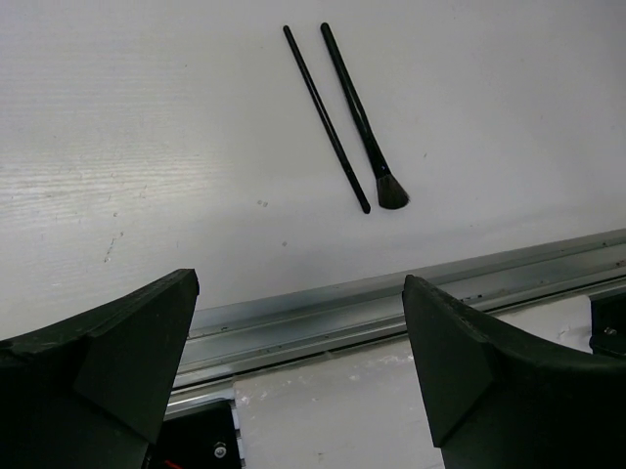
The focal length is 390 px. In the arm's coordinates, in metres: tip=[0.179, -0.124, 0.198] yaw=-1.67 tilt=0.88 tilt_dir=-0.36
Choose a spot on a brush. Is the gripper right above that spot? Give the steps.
Brush: pixel (364, 127)
Where the gripper would land: (242, 247)
Gap right in the image ≈ 0.106 m
Gap up in the image ≈ 0.107 m
Image right, in the arm's axes = (cos(yaw), sin(yaw)) = (cos(-1.67), sin(-1.67)) = (-0.099, -0.995)
Image up, in the arm's axes = (-sin(yaw), cos(yaw)) = (0.995, -0.099)
Move = gap right × image right + gap up × image up = 0.106 × (-0.099, -0.995) + 0.107 × (0.995, -0.099) = (0.096, -0.116) m
Goal = tip + move = (0.179, -0.124) + (0.096, -0.116) = (0.275, -0.240) m
Length of the move = √(0.096² + (-0.116)²) = 0.151 m
Lined up (within 0.02 m)? 0.151 ≥ 0.02, so no
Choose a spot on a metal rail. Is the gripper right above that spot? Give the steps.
Metal rail: pixel (391, 303)
Where the gripper would land: (242, 247)
Gap right in the image ≈ 0.150 m
Gap up in the image ≈ -0.058 m
Image right, in the arm's axes = (cos(yaw), sin(yaw)) = (cos(-1.67), sin(-1.67)) = (-0.099, -0.995)
Image up, in the arm's axes = (-sin(yaw), cos(yaw)) = (0.995, -0.099)
Move = gap right × image right + gap up × image up = 0.150 × (-0.099, -0.995) + (-0.058) × (0.995, -0.099) = (-0.073, -0.144) m
Goal = tip + move = (0.179, -0.124) + (-0.073, -0.144) = (0.106, -0.268) m
Length of the move = √((-0.073)² + (-0.144)²) = 0.161 m
Lined up (within 0.02 m)? 0.161 ≥ 0.02, so no
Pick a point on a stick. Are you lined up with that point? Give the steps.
Stick: pixel (326, 118)
Where the gripper would land: (242, 247)
Gap right in the image ≈ 0.072 m
Gap up in the image ≈ 0.114 m
Image right, in the arm's axes = (cos(yaw), sin(yaw)) = (cos(-1.67), sin(-1.67)) = (-0.099, -0.995)
Image up, in the arm's axes = (-sin(yaw), cos(yaw)) = (0.995, -0.099)
Move = gap right × image right + gap up × image up = 0.072 × (-0.099, -0.995) + 0.114 × (0.995, -0.099) = (0.106, -0.083) m
Goal = tip + move = (0.179, -0.124) + (0.106, -0.083) = (0.285, -0.207) m
Length of the move = √(0.106² + (-0.083)²) = 0.135 m
Lined up (within 0.02 m)? 0.135 ≥ 0.02, so no
